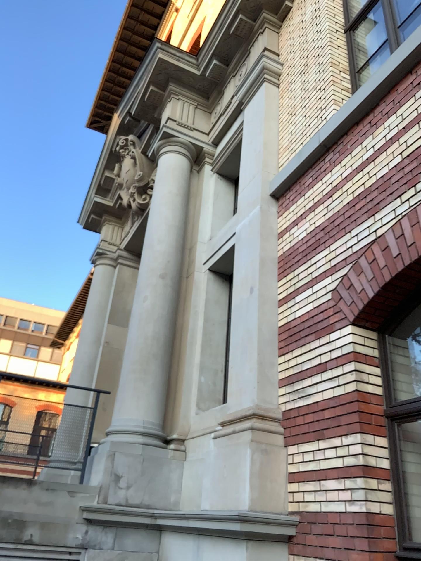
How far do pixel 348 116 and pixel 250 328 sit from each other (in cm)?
218

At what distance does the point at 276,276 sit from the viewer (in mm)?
4812

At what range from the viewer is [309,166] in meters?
4.81

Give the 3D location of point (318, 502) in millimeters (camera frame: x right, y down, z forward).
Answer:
(777, 1630, 3357)

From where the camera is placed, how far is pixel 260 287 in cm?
480

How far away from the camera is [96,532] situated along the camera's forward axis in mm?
4547

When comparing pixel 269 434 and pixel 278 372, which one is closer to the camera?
pixel 269 434

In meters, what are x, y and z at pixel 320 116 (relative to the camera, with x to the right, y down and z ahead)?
(1.15, -1.66, 4.89)

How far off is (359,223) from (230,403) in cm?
207

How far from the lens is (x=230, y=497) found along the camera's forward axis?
3639mm

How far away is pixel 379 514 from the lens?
296 cm

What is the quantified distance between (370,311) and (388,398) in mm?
636

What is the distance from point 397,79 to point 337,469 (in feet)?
10.1

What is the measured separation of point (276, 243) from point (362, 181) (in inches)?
52.1

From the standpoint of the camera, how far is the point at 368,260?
11.7ft

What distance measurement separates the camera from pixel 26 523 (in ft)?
14.1

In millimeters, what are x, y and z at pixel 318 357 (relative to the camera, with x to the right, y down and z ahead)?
(885, 675, 3828)

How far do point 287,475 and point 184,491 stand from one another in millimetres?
1166

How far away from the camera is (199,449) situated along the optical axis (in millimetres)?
4723
